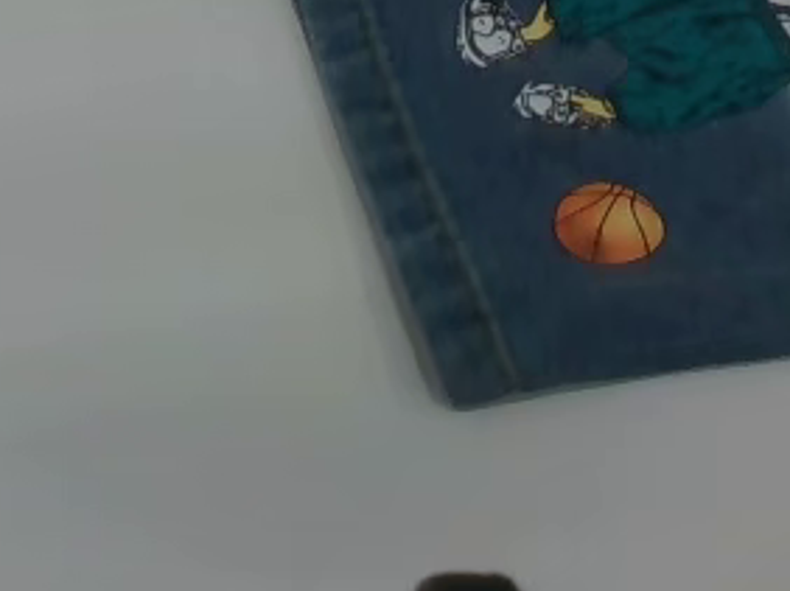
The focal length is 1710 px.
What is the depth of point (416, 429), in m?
0.378
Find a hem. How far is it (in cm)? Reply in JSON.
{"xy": [463, 343], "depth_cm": 38.6}
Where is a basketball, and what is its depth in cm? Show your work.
Pixel: (606, 222)
Edge pixels: (556, 224), (662, 224)
Apparent span = 662 − 556 = 106 px
Real span ≈ 2.4 cm
Depth = focal length × real span / apparent span = 1710 × 2.4 / 106 = 38.7 cm
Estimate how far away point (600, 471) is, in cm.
36.8
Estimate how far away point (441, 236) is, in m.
0.400
